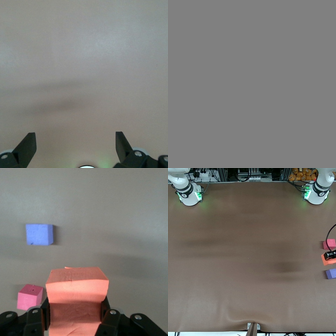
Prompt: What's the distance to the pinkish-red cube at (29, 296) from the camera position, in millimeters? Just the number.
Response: 424

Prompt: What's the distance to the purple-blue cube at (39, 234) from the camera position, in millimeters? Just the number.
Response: 382

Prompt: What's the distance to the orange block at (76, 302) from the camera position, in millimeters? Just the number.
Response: 133

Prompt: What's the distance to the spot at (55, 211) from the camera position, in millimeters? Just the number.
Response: 424

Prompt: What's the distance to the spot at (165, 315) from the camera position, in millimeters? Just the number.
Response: 488

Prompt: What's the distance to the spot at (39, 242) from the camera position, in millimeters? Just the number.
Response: 387

